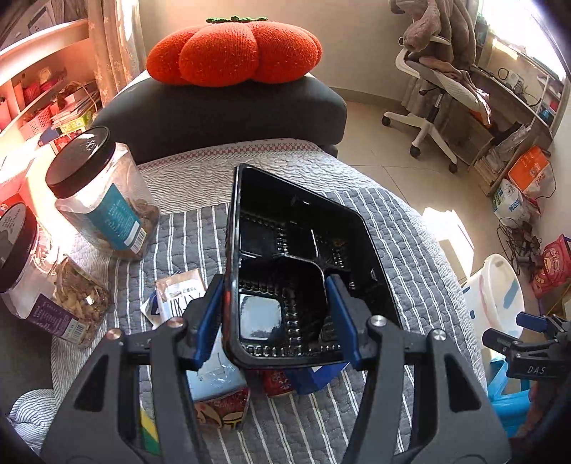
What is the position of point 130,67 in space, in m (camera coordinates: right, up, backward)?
(-0.696, 0.756, -0.671)

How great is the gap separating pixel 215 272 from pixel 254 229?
12.4 centimetres

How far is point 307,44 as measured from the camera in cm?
28.0

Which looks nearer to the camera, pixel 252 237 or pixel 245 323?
pixel 245 323

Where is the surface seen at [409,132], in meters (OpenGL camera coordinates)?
(0.880, 0.605, -1.162)

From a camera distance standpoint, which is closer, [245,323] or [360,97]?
[245,323]

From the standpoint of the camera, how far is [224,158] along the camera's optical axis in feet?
1.211

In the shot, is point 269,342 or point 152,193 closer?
point 269,342

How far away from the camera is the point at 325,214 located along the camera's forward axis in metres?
0.174

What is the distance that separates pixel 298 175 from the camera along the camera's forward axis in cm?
35.9

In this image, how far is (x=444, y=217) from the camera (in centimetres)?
74.2

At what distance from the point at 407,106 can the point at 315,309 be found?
1833 mm

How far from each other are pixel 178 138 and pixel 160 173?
0.081 metres

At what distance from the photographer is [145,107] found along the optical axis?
322 mm

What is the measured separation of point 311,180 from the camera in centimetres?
35.3

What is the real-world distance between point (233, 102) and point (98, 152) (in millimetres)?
268

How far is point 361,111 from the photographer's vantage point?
4.069 feet

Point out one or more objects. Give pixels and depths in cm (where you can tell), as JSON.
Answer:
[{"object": "orange pumpkin cushion", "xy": [232, 49], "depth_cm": 24.0}, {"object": "black plastic food tray", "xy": [303, 221], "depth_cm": 17.6}, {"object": "paper packet", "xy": [182, 289], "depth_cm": 17.9}, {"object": "striped quilt", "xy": [410, 250], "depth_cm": 29.6}, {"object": "office chair", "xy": [453, 86]}, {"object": "dark cushion", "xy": [221, 114], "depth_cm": 35.6}]
